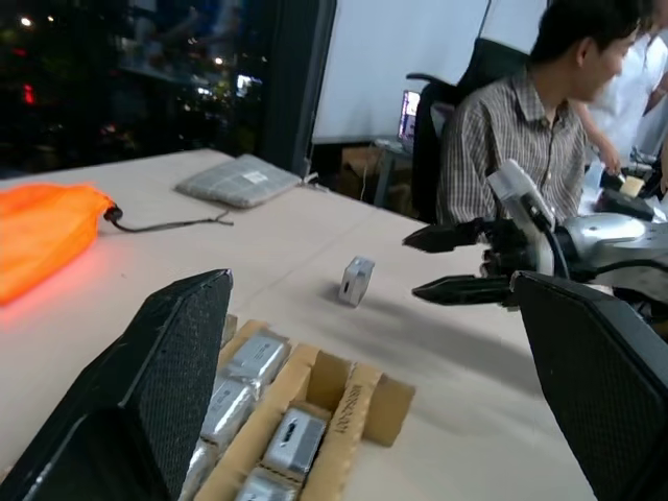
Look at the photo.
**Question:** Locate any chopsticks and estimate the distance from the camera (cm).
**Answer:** I don't see any chopsticks in this image.

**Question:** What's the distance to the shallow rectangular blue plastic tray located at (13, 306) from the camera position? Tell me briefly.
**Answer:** I can't spot any shallow rectangular blue plastic tray.

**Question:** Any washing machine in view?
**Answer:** no

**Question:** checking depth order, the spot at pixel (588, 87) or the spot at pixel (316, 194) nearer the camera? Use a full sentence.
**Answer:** Depth-wise, of the spot at pixel (588, 87) and the spot at pixel (316, 194), the nearer is the spot at pixel (316, 194).

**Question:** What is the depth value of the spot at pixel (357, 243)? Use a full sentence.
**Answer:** The range from the camera to the spot at pixel (357, 243) is 57 cm.

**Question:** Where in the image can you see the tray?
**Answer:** (366, 402)

